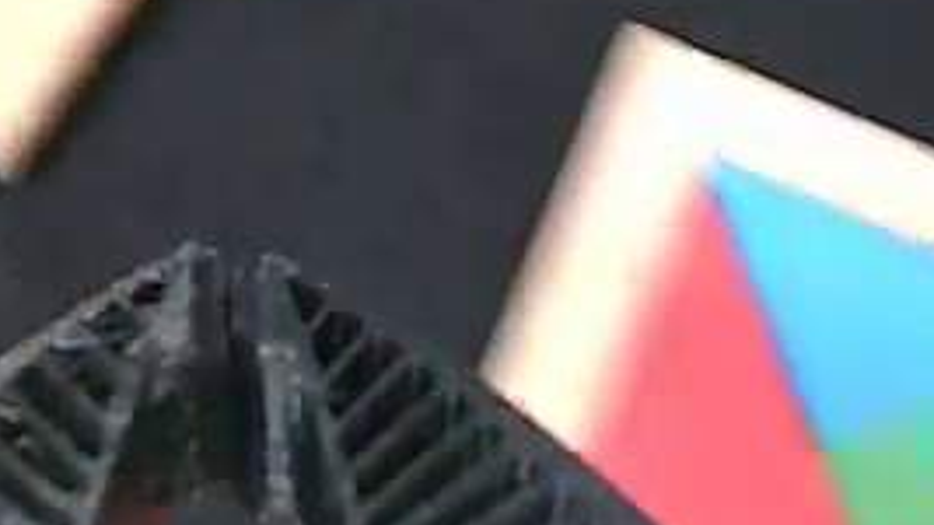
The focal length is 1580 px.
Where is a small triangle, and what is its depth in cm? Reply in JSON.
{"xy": [897, 334], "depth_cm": 18.4}
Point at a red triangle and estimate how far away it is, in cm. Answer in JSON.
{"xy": [701, 446], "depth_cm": 18.6}
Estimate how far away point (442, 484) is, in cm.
10.5
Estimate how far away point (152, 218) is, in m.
0.197
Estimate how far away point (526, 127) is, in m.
0.194
